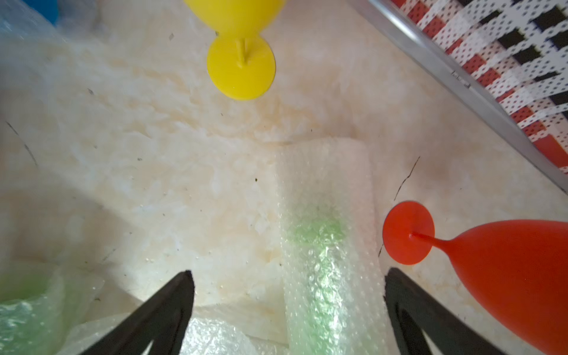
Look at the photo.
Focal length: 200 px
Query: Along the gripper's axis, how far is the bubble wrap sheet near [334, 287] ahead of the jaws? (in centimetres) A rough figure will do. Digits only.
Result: 4
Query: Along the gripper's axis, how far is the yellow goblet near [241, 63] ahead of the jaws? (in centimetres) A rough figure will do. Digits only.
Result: 19
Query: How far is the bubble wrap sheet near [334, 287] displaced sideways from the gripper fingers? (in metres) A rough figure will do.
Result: right: 0.04
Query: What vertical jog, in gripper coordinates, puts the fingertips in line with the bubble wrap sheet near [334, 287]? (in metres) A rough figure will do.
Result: down: 0.06
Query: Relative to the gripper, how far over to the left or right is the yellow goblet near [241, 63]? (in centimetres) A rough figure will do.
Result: left: 5
